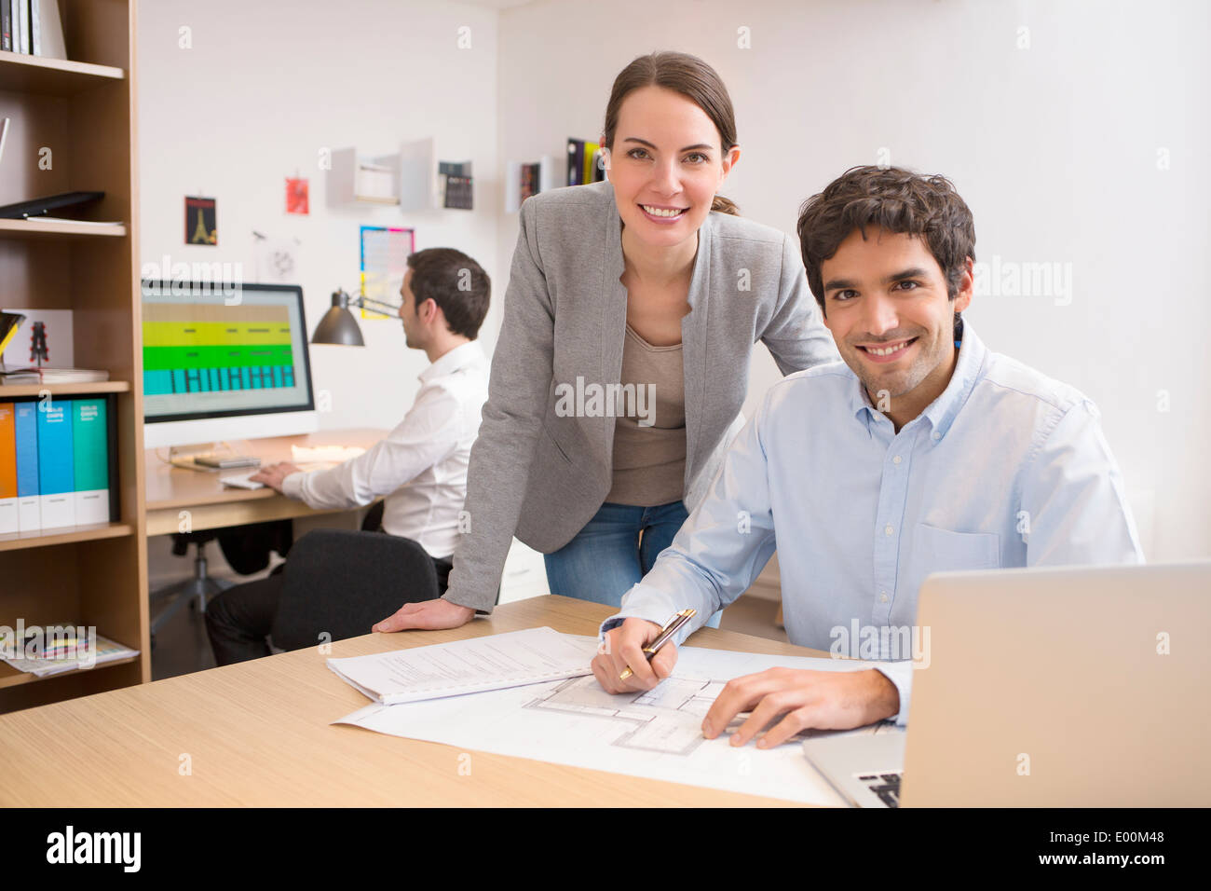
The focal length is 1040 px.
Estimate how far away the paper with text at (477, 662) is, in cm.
121.5
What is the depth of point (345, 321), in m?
3.49
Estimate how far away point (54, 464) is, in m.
2.44
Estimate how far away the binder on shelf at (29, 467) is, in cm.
238.9
